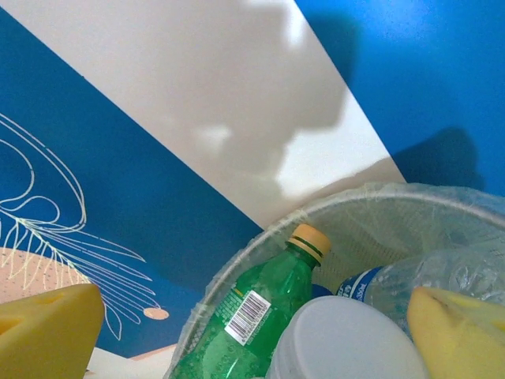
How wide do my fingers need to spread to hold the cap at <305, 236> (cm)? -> 1.8
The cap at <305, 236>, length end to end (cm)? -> 2.9
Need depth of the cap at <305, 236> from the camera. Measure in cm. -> 23.5
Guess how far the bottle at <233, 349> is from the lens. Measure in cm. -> 19.5
